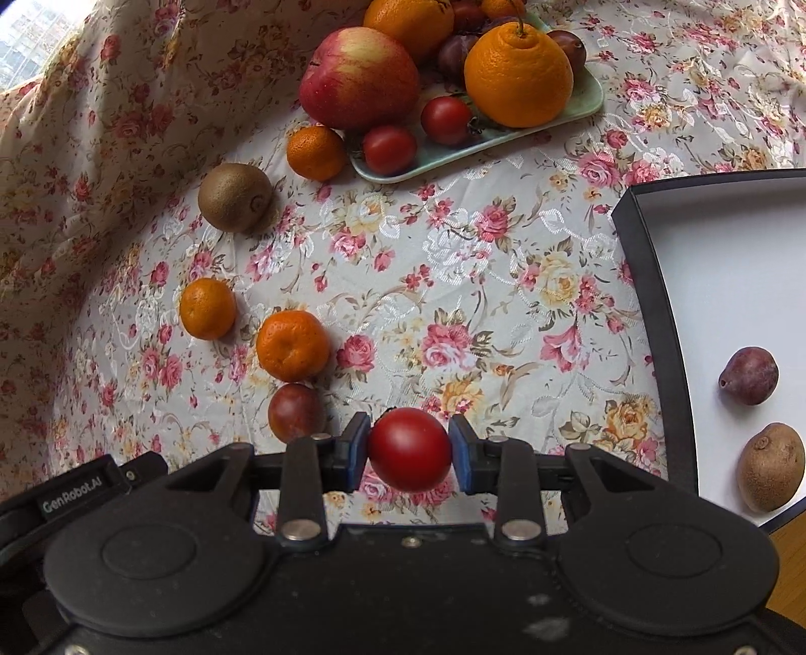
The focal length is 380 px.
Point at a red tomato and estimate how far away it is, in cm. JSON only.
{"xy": [409, 449], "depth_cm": 11.5}
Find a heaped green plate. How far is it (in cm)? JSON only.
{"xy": [579, 108], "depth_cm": 21.0}
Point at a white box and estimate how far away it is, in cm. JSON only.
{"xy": [650, 282], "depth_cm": 16.5}
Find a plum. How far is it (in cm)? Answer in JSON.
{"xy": [294, 412], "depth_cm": 19.7}
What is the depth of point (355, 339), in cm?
22.5
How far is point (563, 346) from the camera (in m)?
0.20
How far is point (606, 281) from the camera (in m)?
0.20
